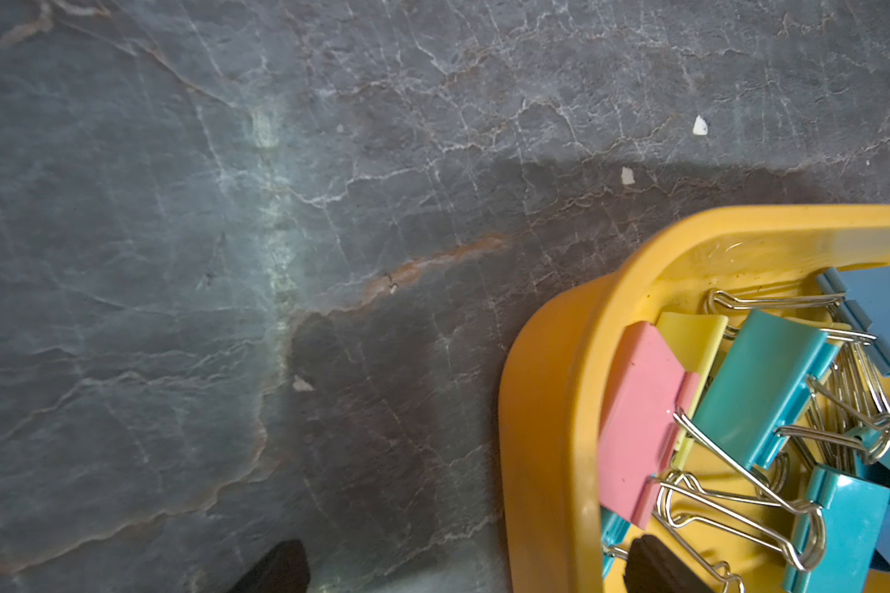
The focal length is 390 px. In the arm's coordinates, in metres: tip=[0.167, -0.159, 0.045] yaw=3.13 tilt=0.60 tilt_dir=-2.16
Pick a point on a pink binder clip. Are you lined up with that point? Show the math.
Pink binder clip: pixel (650, 386)
Going straight down, the gripper lands at: (428, 497)
Error right in the picture: about 0.063 m
Error up in the picture: about 0.036 m
Picture right, in the arm's axes = (cos(yaw), sin(yaw)) = (cos(3.13), sin(3.13)) = (-1.000, 0.012)
Picture up, in the arm's axes = (-sin(yaw), cos(yaw)) = (-0.012, -1.000)
Move = error right * picture right + error up * picture up = 0.063 * (-1.000, 0.012) + 0.036 * (-0.012, -1.000) = (-0.063, -0.035) m
Goal = tip + move = (0.167, -0.159) + (-0.063, -0.035) = (0.104, -0.194) m
Distance to move = sqrt((-0.063)^2 + (-0.035)^2) = 0.072 m
Lined up (within 0.02 m)? 0.072 >= 0.02, so no
